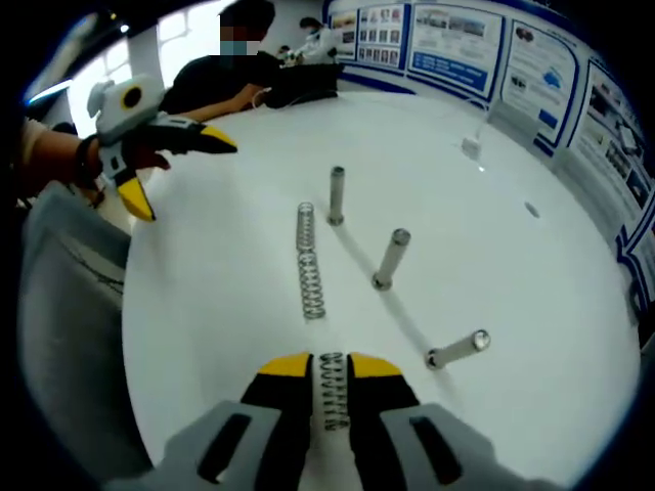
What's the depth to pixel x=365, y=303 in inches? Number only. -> 6.2
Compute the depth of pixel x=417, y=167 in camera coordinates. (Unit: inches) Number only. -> 11.1
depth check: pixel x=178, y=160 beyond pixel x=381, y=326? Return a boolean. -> True
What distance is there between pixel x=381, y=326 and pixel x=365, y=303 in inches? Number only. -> 0.9
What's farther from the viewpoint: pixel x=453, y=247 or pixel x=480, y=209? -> pixel x=480, y=209
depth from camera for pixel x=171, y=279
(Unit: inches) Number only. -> 6.3
